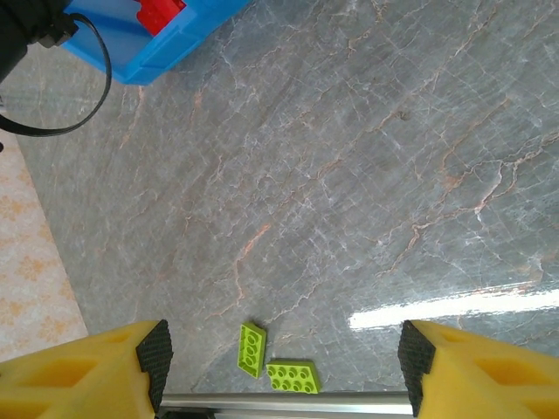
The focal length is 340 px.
**answer left or right: which way must the blue bin at x=141, y=56 move to be horizontally centred in the image?
Options: right | left**
right

**Robot gripper question: is the lime green lego at x=290, y=375 within 600 mm of the fingertips in a straight line?
Options: No | Yes**
Yes

**With the blue bin at x=141, y=56 as the fixed target, is the lime green lego at x=290, y=375 moved down or up in the image?
Options: down | up**
up

**Is it true that advancing the gripper 600 mm would make its fingertips undershoot the blue bin at x=141, y=56?
Options: Yes | No**
No

